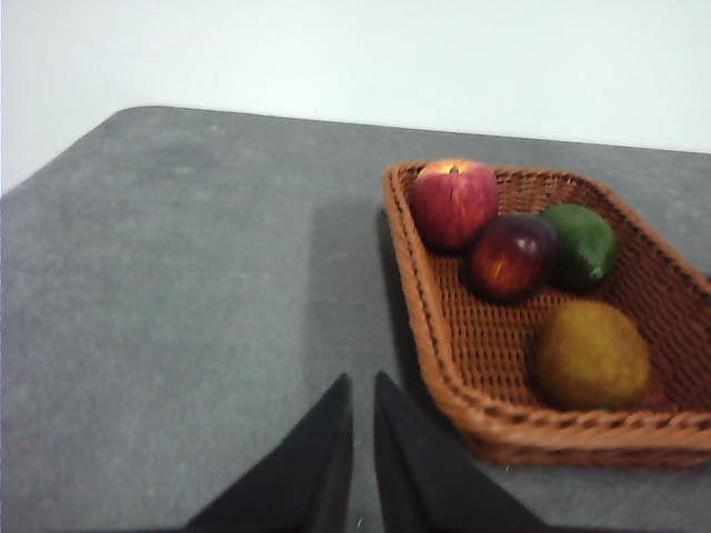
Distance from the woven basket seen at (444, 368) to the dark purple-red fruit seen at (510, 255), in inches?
about 5.4 inches

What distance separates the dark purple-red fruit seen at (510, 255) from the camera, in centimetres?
about 33.5 centimetres

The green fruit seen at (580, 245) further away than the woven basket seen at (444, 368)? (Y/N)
Y

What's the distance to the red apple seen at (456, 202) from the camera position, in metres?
about 0.379 metres

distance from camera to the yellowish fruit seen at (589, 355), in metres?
about 0.263 metres

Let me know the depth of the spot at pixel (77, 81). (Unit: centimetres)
about 66.3 centimetres

